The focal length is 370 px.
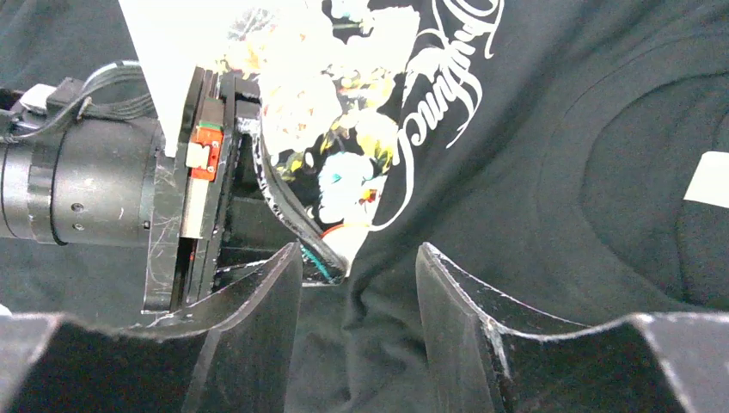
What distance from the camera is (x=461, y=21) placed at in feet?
0.827

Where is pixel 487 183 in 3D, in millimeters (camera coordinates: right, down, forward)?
(76, -15, 227)

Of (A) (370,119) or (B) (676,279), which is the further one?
(A) (370,119)

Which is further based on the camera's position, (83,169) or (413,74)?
(413,74)

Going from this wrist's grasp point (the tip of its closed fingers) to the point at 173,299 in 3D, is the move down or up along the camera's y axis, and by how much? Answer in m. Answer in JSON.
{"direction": "down", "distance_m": 0.023}

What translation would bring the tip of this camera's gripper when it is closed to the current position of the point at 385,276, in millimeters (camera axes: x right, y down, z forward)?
(16, 25, 78)

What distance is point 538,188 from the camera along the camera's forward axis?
220mm

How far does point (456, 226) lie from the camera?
225mm

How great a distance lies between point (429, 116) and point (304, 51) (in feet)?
0.378

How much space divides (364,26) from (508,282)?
0.201 metres

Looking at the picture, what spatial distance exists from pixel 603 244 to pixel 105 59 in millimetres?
402

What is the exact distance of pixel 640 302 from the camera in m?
0.194

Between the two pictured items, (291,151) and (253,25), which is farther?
(253,25)

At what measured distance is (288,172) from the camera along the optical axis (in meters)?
0.257

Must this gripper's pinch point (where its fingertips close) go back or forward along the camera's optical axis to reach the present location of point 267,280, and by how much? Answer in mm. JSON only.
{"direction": "back", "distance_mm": 47}

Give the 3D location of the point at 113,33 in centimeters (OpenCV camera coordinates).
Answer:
(-21.9, -15.2, 32.3)

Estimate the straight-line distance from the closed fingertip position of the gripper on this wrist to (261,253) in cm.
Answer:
6.4

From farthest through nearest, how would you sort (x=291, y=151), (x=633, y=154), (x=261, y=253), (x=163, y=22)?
(x=291, y=151) > (x=633, y=154) > (x=261, y=253) > (x=163, y=22)

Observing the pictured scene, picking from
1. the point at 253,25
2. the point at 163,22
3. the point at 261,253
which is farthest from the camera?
the point at 253,25

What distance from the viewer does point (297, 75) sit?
0.273 metres

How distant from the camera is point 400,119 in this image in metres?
0.230

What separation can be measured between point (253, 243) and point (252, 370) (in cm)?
11.5

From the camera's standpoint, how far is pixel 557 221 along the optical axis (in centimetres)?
21.3

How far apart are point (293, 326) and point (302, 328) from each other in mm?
116

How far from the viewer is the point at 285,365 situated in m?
0.111

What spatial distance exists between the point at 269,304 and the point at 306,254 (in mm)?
109

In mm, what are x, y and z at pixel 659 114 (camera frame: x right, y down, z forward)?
(173, -54, 214)
